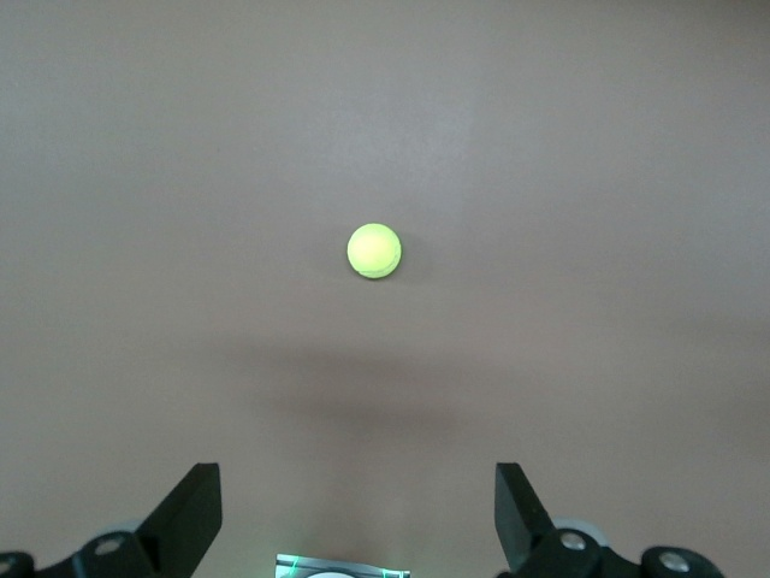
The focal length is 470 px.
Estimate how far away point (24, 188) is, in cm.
59.5
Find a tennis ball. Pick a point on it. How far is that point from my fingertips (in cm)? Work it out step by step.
Where the fingertips would meet: at (359, 470), depth ≈ 16.4 cm
Tennis ball: at (373, 246), depth ≈ 55.2 cm
Forward = object depth − fingertip depth = 55.2 − 16.4 = 38.8 cm
Right of the fingertips ≈ -0.8 cm
Down from the fingertips ≈ -11.9 cm
Total distance = √(forward² + right² + down²) = √(38.8² + (-0.8)² + (-11.9)²) = 40.6 cm
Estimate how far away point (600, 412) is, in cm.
63.0
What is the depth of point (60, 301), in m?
0.617
